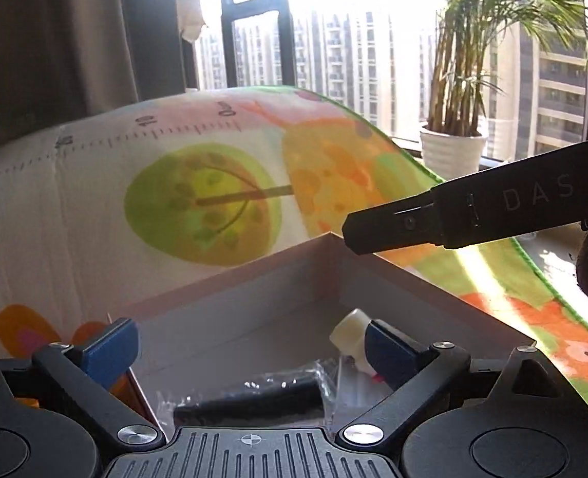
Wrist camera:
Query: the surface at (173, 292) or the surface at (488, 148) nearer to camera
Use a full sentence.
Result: Between the surface at (173, 292) and the surface at (488, 148), the one more in the foreground is the surface at (173, 292).
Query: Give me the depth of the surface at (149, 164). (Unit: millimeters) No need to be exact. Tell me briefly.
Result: The depth of the surface at (149, 164) is 359 millimetres.
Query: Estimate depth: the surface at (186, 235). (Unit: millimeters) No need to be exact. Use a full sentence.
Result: From where the picture was taken, the surface at (186, 235) is about 350 millimetres away.
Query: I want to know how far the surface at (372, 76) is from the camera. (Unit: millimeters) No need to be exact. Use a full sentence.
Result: From the viewpoint of this photo, the surface at (372, 76) is 2230 millimetres away.
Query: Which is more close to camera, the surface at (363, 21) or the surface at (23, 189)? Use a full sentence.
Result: Of the surface at (363, 21) and the surface at (23, 189), the shallower in depth is the surface at (23, 189).
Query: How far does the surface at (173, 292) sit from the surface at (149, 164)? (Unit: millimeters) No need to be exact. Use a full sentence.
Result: Measured in 3D, the distance from the surface at (149, 164) to the surface at (173, 292) is 165 millimetres.
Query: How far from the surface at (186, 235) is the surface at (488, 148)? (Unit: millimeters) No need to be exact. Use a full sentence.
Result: The surface at (186, 235) lies at a distance from the surface at (488, 148) of about 1923 millimetres.
